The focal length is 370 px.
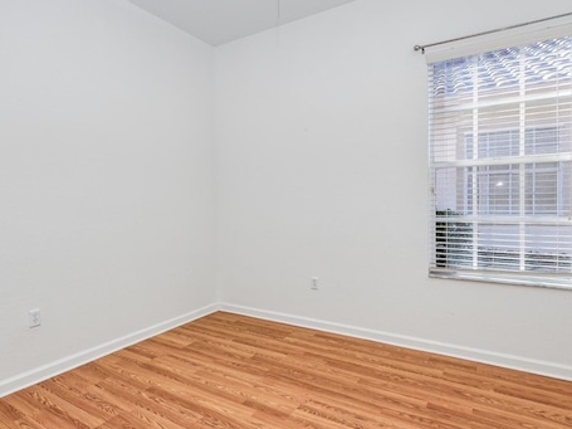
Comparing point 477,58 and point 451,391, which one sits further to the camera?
point 477,58

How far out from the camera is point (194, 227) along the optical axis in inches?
143

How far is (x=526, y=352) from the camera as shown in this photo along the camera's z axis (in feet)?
8.91

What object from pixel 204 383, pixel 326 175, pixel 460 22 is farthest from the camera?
pixel 326 175

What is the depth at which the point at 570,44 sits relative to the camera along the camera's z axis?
257 centimetres

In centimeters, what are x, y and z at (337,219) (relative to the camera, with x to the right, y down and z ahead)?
(43, 4, 331)

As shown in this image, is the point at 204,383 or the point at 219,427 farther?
the point at 204,383

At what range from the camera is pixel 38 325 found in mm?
2294

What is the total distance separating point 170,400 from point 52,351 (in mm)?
961

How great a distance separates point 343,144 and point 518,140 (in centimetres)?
120

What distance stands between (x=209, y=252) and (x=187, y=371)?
1502 millimetres

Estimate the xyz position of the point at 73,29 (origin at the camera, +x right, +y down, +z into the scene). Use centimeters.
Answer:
(-150, -131, 249)

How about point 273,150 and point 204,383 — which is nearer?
point 204,383

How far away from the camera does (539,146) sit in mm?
2664

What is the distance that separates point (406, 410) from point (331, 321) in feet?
4.15

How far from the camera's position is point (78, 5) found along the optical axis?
2.52 metres

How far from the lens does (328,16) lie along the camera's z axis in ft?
10.7

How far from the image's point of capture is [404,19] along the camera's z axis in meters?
3.00

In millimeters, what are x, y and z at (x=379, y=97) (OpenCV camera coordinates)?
(727, -934, 3098)

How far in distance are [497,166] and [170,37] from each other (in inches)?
113

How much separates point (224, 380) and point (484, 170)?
2.30m

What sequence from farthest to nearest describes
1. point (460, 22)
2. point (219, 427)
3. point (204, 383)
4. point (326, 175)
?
point (326, 175) > point (460, 22) > point (204, 383) > point (219, 427)

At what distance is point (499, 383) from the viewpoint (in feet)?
8.29
